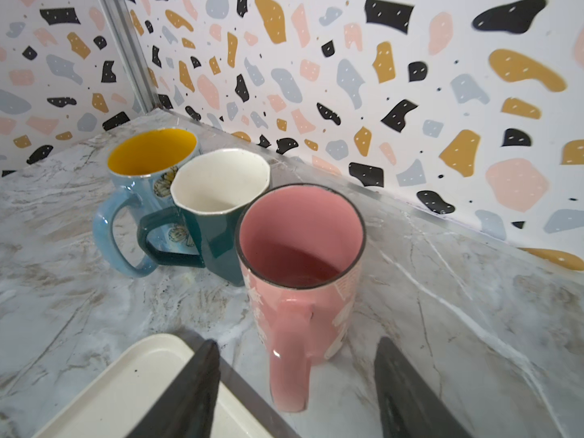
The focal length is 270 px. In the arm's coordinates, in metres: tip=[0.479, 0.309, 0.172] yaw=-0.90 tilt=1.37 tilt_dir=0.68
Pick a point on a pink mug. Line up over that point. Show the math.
Pink mug: at (302, 227)
Going straight down, the gripper lands at: (298, 413)
Gap right in the image ≈ 0.004 m
Gap up in the image ≈ 0.116 m
Image right, in the arm's axes = (cos(yaw), sin(yaw)) = (cos(-0.90), sin(-0.90)) = (0.622, -0.783)
Image up, in the arm's axes = (-sin(yaw), cos(yaw)) = (0.783, 0.622)
Move = gap right × image right + gap up × image up = 0.004 × (0.622, -0.783) + 0.116 × (0.783, 0.622) = (0.093, 0.069) m
Target = tip + move = (0.479, 0.309) + (0.093, 0.069) = (0.572, 0.378) m
Distance to move = √(0.093² + 0.069²) = 0.116 m
Already lined up (within 0.02 m)? 0.116 ≥ 0.02, so no
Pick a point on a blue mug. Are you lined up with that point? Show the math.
Blue mug: at (146, 161)
Going straight down, the gripper lands at: (298, 413)
Gap right in the image ≈ -0.164 m
Gap up in the image ≈ 0.215 m
Image right, in the arm's axes = (cos(yaw), sin(yaw)) = (cos(-0.90), sin(-0.90)) = (0.622, -0.783)
Image up, in the arm's axes = (-sin(yaw), cos(yaw)) = (0.783, 0.622)
Move = gap right × image right + gap up × image up = -0.164 × (0.622, -0.783) + 0.215 × (0.783, 0.622) = (0.066, 0.262) m
Target = tip + move = (0.479, 0.309) + (0.066, 0.262) = (0.545, 0.571) m
Distance to move = √(0.066² + 0.262²) = 0.270 m
Lined up (within 0.02 m)? 0.270 ≥ 0.02, so no
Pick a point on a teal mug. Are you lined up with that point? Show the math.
Teal mug: at (218, 183)
Going straight down, the gripper lands at: (298, 413)
Gap right in the image ≈ -0.075 m
Gap up in the image ≈ 0.173 m
Image right, in the arm's axes = (cos(yaw), sin(yaw)) = (cos(-0.90), sin(-0.90)) = (0.622, -0.783)
Image up, in the arm's axes = (-sin(yaw), cos(yaw)) = (0.783, 0.622)
Move = gap right × image right + gap up × image up = -0.075 × (0.622, -0.783) + 0.173 × (0.783, 0.622) = (0.089, 0.166) m
Target = tip + move = (0.479, 0.309) + (0.089, 0.166) = (0.568, 0.475) m
Distance to move = √(0.089² + 0.166²) = 0.188 m
Lined up (within 0.02 m)? 0.188 ≥ 0.02, so no
